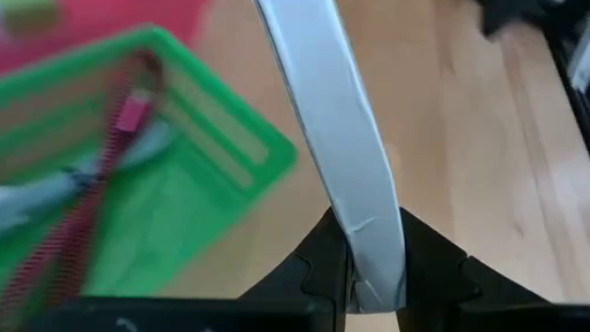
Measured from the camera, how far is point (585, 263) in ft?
0.958

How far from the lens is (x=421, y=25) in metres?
0.409

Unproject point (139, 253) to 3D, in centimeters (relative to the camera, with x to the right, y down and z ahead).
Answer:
(-8.0, 4.5, 20.0)

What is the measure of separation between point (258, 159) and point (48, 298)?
0.115 metres

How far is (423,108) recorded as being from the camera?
333mm

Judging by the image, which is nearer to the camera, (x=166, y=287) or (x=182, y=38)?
(x=166, y=287)

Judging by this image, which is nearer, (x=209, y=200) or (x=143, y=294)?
(x=143, y=294)

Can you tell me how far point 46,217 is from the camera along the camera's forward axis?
195 millimetres

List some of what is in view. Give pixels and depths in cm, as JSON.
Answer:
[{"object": "green basket", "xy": [198, 178], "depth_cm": 23.1}, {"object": "white card", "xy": [324, 108], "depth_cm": 7.2}]

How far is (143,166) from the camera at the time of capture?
224mm

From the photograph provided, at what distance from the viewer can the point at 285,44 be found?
6.8 centimetres

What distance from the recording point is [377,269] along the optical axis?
81mm

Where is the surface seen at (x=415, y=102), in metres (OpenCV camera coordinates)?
(0.111, -0.058, 0.334)

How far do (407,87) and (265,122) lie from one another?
193 mm

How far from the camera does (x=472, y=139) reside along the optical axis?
0.331 meters

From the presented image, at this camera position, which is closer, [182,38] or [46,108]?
[46,108]

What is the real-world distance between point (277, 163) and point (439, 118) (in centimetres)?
20.1

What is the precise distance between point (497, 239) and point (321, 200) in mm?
145
